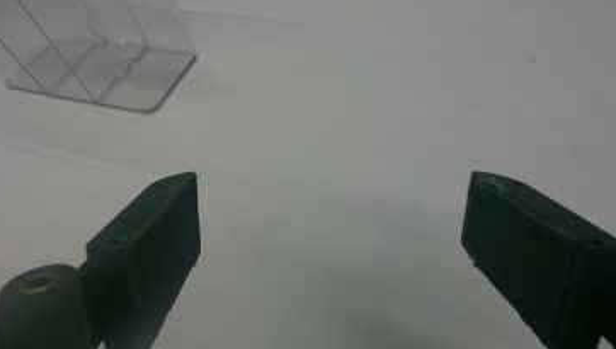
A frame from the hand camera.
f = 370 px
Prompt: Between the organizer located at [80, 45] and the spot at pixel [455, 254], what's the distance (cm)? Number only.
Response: 20.4

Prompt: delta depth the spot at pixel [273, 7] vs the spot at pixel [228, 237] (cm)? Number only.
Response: 10.9

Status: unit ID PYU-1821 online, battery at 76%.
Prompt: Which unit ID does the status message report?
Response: PYU-1821

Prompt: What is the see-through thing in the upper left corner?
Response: It looks like a clear plastic holder or organizer with dividers, only partly in view.

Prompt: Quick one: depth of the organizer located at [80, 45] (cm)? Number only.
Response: 18.4

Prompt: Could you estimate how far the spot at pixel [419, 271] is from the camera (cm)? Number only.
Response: 14.8

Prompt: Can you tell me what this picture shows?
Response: Two dark gripper fingers reach in over a mostly bare, pale surface, with part of a clear plastic holder at the top left.

